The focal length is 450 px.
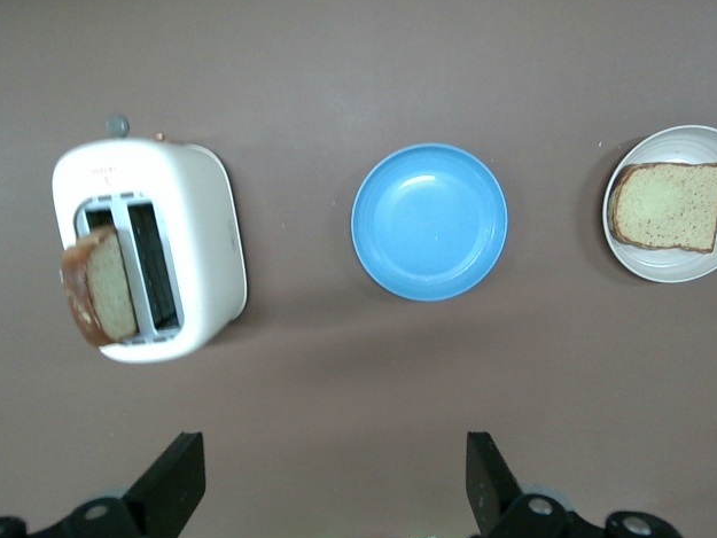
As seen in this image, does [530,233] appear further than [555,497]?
No

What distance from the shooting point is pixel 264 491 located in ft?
2.186

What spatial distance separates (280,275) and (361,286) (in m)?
0.111

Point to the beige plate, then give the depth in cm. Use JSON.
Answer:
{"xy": [683, 270], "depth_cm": 57.9}

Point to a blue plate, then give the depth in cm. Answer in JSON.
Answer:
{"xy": [429, 223], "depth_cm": 58.2}

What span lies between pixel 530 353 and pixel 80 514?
0.604 metres

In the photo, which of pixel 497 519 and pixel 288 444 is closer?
pixel 497 519

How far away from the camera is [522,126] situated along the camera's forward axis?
0.564m

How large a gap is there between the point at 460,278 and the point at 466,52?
0.284 meters

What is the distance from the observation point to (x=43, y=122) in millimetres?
571

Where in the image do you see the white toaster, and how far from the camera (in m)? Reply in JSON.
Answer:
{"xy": [207, 240], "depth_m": 0.471}

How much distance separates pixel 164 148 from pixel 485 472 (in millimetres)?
426

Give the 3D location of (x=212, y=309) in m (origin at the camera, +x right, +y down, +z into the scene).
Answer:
(-0.154, 0.043, 0.472)

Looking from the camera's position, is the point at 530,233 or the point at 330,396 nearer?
the point at 530,233

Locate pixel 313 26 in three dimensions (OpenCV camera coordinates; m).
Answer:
(-0.055, -0.297, 0.545)

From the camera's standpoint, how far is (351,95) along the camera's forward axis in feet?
1.837

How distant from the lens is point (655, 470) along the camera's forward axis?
0.650 m

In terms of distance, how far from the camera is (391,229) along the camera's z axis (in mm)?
583

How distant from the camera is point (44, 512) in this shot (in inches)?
26.67

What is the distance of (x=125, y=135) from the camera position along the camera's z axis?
0.570 metres
